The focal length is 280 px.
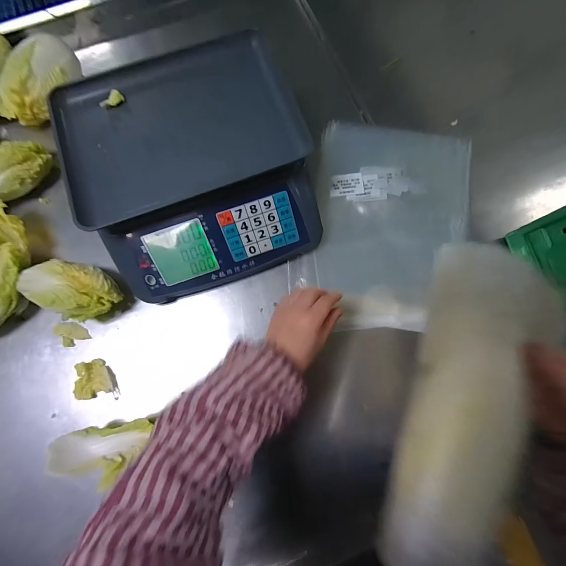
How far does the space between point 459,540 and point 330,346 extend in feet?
0.866

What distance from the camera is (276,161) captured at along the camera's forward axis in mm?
402

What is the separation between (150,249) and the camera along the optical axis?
42.3cm

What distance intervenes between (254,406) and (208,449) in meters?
0.055

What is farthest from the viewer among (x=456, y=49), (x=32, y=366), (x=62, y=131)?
(x=456, y=49)

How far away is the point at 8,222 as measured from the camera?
1.533ft

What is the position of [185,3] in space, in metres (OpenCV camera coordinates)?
(-0.216, -0.617, 0.620)

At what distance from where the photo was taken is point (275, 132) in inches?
15.95

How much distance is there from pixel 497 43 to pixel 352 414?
1017 mm

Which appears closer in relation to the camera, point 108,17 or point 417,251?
point 417,251

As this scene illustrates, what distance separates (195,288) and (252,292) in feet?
0.311

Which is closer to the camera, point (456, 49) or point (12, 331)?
point (12, 331)

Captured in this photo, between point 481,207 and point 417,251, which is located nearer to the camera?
point 417,251

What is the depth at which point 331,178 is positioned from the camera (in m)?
0.508

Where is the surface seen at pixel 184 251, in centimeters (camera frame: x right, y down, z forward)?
(-15.2, -4.9, 43.5)

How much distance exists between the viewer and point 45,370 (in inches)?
19.02

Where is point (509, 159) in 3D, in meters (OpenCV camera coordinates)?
(0.647, -0.352, 0.804)

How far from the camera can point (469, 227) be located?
0.491 meters

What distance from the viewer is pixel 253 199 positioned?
421 millimetres

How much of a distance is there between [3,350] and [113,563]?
46.9cm

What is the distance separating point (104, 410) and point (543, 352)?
1.889 feet

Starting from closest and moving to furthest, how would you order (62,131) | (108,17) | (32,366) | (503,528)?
(503,528), (62,131), (32,366), (108,17)

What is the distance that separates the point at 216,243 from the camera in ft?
1.432
